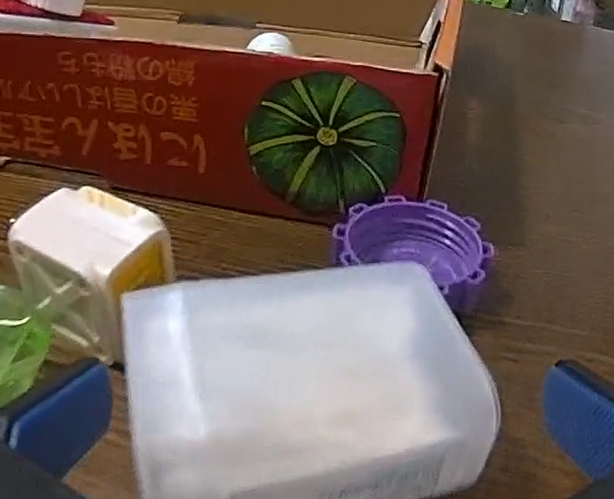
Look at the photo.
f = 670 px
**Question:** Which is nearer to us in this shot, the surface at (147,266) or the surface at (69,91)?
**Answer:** surface at (147,266)

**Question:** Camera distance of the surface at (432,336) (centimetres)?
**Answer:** 15.9

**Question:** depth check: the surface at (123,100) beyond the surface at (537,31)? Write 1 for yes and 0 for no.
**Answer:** 0

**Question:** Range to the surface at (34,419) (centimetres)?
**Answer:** 10.0

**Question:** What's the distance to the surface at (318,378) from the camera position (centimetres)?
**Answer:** 14.7

